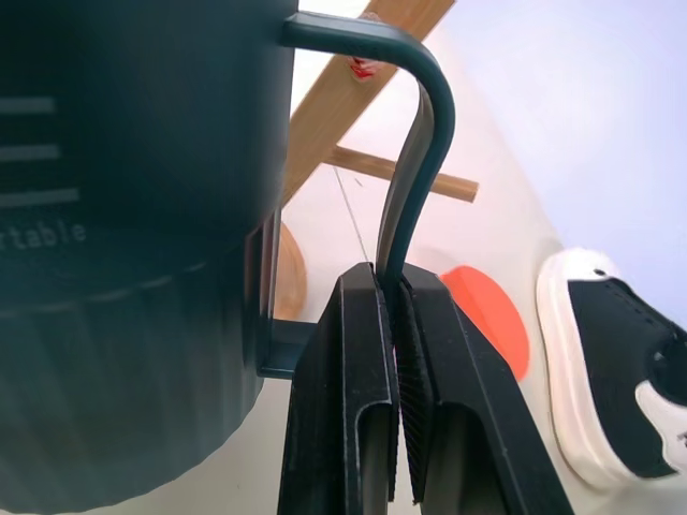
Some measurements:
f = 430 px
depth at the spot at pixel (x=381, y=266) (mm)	84
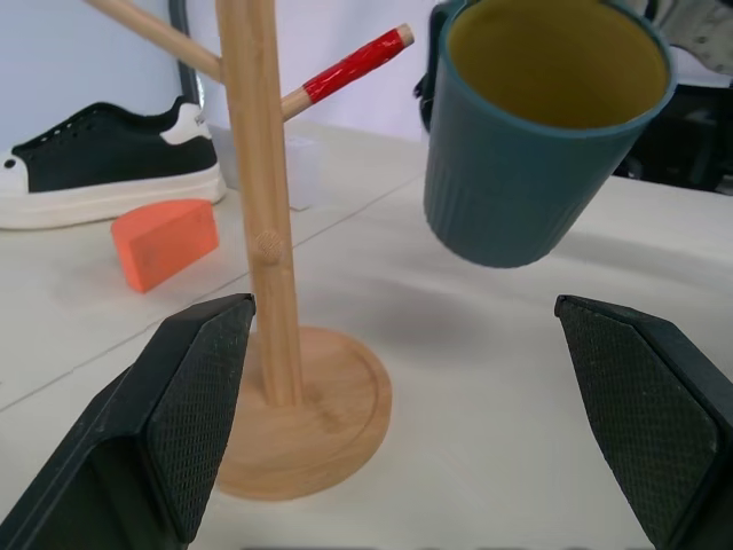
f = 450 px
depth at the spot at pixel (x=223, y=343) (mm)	84
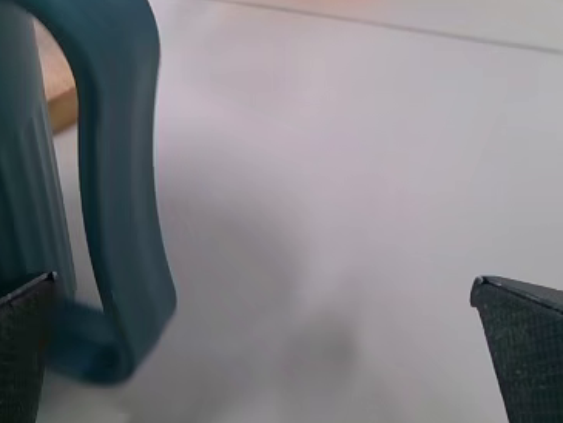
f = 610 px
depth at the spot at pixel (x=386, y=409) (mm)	125
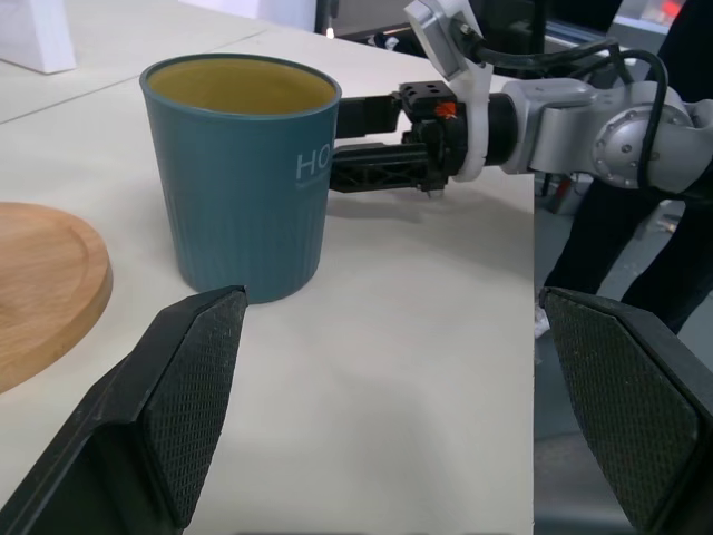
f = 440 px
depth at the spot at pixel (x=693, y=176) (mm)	258
